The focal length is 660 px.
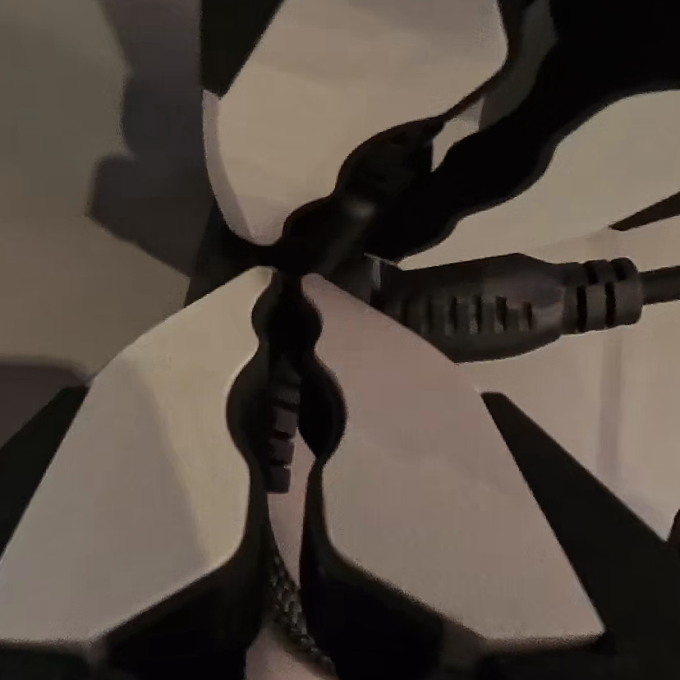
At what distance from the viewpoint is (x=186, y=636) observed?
0.225 ft

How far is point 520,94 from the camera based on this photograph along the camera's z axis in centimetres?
12.8

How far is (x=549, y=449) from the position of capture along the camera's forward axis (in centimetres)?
9.0

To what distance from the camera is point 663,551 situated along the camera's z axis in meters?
0.077

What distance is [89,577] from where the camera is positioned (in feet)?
0.226

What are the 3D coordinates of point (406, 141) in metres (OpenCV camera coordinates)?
(0.012, -0.038, 0.125)

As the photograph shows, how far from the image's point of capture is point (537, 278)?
0.525 ft

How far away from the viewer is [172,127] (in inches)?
6.90

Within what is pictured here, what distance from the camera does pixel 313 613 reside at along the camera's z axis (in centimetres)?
7.8

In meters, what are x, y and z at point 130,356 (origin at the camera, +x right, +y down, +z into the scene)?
(-0.034, 0.002, 0.102)
